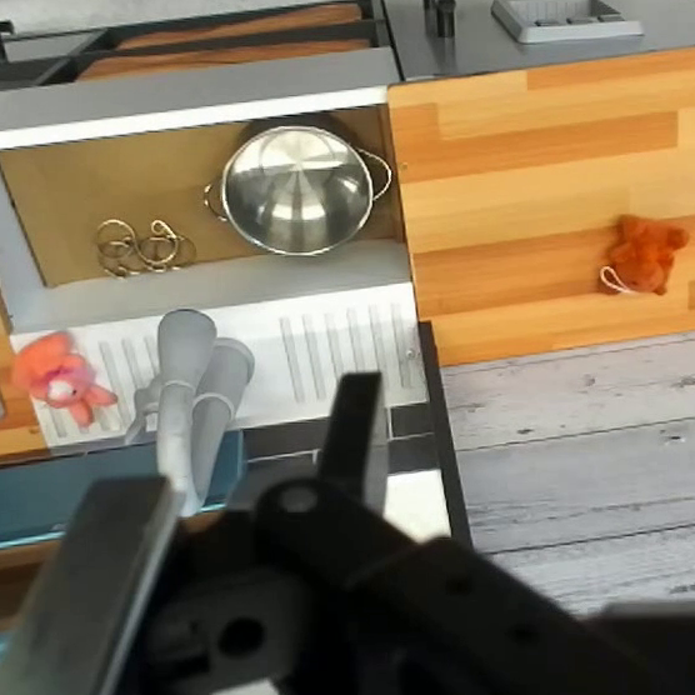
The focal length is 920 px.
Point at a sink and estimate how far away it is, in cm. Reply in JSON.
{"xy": [175, 103], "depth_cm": 70.8}
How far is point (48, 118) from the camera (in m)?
0.70
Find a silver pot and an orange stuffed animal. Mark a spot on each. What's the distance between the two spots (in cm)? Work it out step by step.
Silver pot: pixel (298, 191), depth ≈ 74.6 cm
Orange stuffed animal: pixel (649, 253), depth ≈ 73.9 cm
Gap across the image ≈ 28.9 cm
Depth gap = 74.6 - 73.9 = 0.7 cm
Straight-line distance = sqrt(gap across the image^2 + depth gap^2) = sqrt(28.9^2 + 0.7^2) = 28.9 cm
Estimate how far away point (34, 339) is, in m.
0.72
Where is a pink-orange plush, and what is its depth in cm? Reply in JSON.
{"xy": [59, 374], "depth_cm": 73.0}
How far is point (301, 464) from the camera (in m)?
0.73
